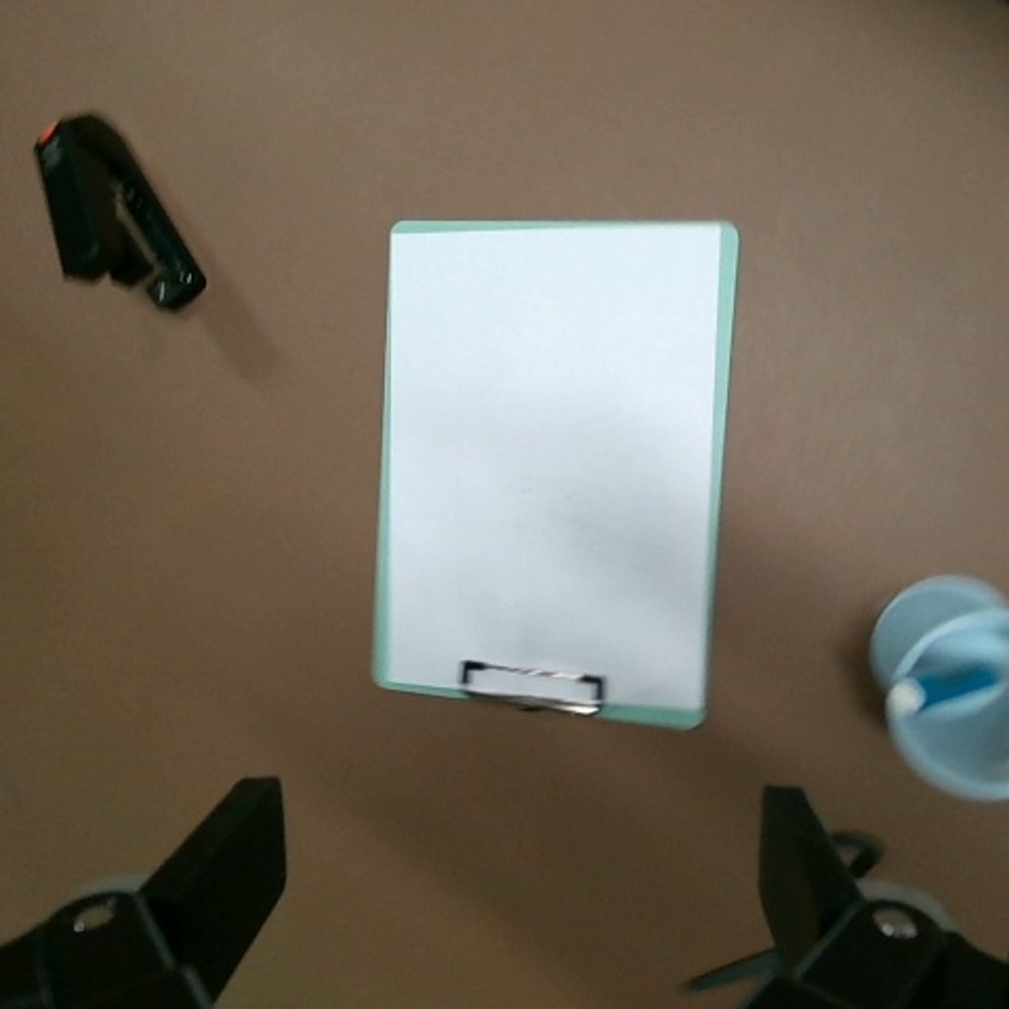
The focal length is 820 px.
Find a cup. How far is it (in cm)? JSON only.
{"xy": [1001, 736], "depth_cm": 42.9}
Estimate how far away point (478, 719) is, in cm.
54.3
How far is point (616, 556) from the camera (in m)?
0.512
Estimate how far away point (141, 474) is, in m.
0.581
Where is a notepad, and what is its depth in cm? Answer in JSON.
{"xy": [558, 419], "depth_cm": 51.3}
